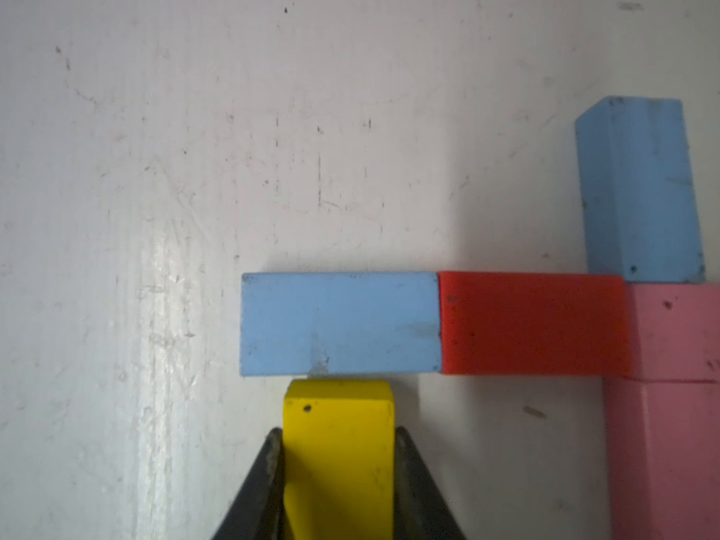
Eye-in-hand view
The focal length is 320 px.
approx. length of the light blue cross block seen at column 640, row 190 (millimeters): 60
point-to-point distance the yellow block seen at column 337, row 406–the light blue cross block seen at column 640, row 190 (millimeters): 119
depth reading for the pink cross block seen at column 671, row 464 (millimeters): 97
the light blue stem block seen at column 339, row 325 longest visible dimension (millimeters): 61
